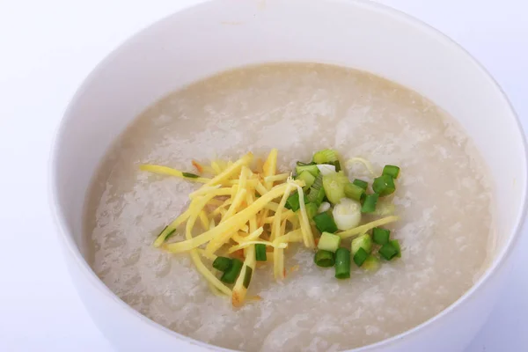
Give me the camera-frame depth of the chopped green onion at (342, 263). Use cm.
29.0
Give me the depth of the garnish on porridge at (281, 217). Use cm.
29.6
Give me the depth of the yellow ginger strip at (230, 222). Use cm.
29.1
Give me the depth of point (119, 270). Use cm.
30.1
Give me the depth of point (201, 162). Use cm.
33.0
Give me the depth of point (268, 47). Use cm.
36.9
